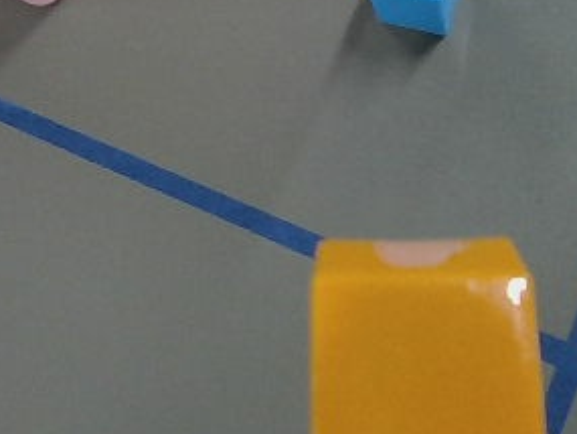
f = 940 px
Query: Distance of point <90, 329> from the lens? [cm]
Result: 40.3 centimetres
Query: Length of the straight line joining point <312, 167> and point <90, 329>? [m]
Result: 0.114 metres
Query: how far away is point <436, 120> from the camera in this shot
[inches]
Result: 15.2 inches
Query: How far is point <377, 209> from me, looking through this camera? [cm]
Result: 38.4 centimetres
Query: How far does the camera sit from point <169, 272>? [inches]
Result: 15.7 inches
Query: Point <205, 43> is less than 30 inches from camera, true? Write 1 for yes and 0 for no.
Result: 1
